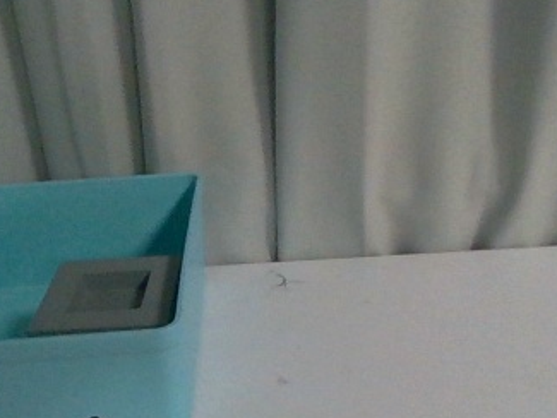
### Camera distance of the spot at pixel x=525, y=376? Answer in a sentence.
The camera is separated from the spot at pixel x=525, y=376 by 19.9 inches.

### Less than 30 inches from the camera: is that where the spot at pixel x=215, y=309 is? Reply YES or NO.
YES

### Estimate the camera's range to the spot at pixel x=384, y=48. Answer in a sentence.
The depth of the spot at pixel x=384, y=48 is 22.1 inches.

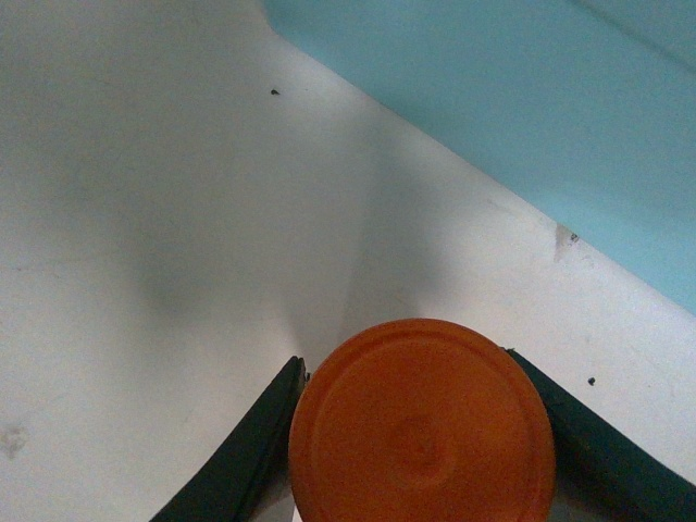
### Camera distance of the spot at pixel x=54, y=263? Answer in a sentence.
The camera is separated from the spot at pixel x=54, y=263 by 6.4 inches.

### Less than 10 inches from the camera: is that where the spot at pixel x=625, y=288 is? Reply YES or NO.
YES

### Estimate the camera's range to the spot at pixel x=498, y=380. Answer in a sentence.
The depth of the spot at pixel x=498, y=380 is 3.0 inches.

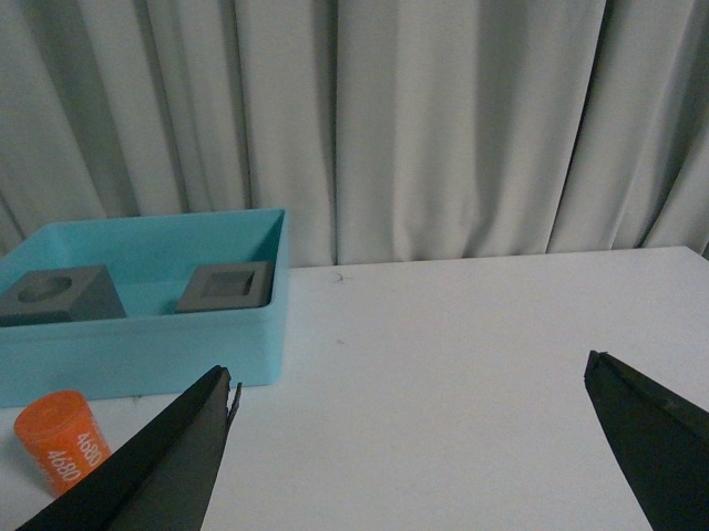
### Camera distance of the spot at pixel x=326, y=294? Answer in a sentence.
The camera is separated from the spot at pixel x=326, y=294 by 24.0 inches.

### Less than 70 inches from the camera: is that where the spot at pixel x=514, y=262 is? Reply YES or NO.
YES

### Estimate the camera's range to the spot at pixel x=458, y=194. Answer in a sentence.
The depth of the spot at pixel x=458, y=194 is 24.6 inches.

